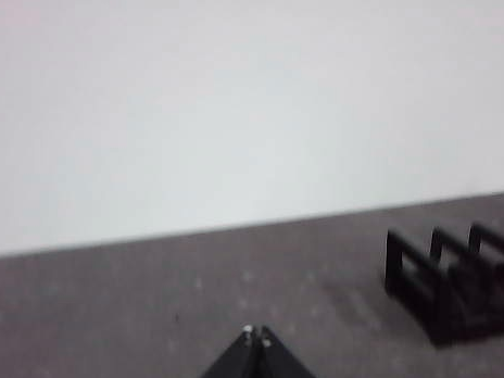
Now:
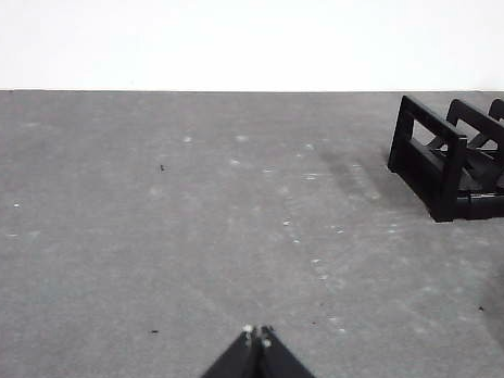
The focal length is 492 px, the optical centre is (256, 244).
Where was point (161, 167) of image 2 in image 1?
[176, 318]
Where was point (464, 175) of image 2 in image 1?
[455, 299]
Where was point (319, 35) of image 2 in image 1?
[309, 170]
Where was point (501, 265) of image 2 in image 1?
out of view
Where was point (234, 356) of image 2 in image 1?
on the gripper
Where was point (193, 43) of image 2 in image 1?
[197, 192]
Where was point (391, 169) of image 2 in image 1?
[389, 295]
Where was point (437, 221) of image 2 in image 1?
[437, 347]
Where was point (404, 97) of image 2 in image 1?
[389, 231]
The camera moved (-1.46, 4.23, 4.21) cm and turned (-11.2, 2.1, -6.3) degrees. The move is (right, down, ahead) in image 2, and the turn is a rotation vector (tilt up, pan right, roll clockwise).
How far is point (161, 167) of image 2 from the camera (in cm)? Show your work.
In image 1: (176, 318)
Lens distortion: small
Without the rotation = (176, 318) rotated by (11.2, -2.1, 6.3) degrees = (156, 211)
Disparity in y = 211 - 167 = 44 px
Pixels from centre = 211 - 244 = -33 px
Depth = (focal length * move down - pixels from centre * move ahead) / disparity = (492 * 4.23 - (-33) * 4.21) / 44 = (2081.16 - (-138.93)) / 44 = 2220.09 / 44 = 50.5 cm
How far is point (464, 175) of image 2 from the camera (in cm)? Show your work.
In image 1: (455, 299)
Lens distortion: small
Without the rotation = (455, 299) rotated by (11.2, -2.1, 6.3) degrees = (431, 223)
Disparity in y = 223 - 175 = 48 px
Pixels from centre = 223 - 244 = -21 px
Depth = (focal length * move down - pixels from centre * move ahead) / disparity = (492 * 4.23 - (-21) * 4.21) / 48 = (2081.16 - (-88.41)) / 48 = 2169.57 / 48 = 45.2 cm
